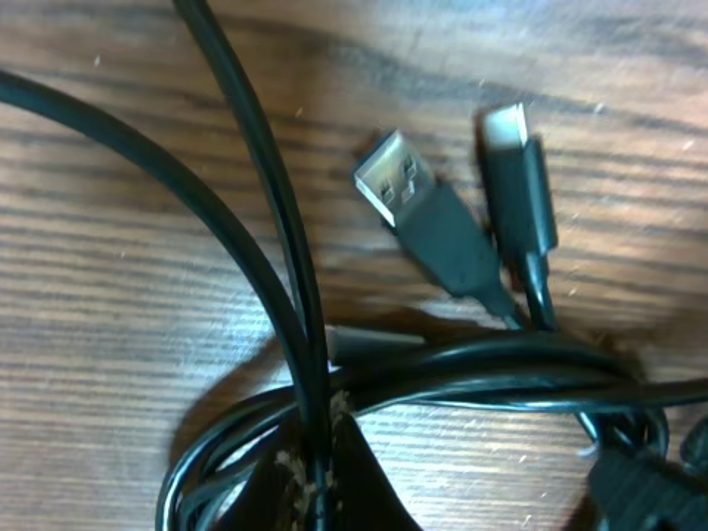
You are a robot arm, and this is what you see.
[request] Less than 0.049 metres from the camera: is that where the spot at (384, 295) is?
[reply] No.
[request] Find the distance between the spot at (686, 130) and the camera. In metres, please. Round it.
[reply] 0.10 metres.
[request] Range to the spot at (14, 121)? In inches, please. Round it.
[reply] 3 inches.
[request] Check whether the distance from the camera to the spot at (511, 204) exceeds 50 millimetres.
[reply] Yes.
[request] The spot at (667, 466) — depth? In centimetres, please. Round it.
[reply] 10 centimetres.
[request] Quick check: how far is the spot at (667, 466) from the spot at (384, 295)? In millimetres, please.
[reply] 70 millimetres.
